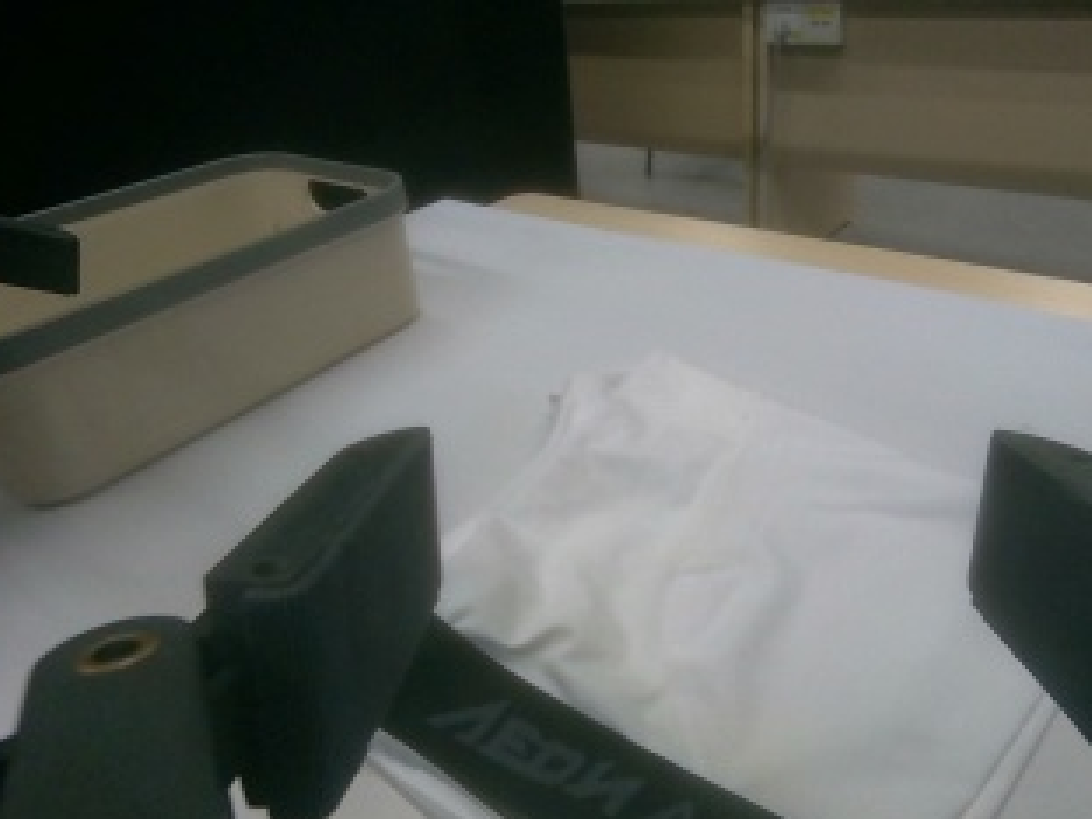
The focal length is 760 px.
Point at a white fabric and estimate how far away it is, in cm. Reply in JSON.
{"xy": [705, 572], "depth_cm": 29.7}
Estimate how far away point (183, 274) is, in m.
0.37
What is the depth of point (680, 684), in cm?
25.5
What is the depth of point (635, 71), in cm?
196.7
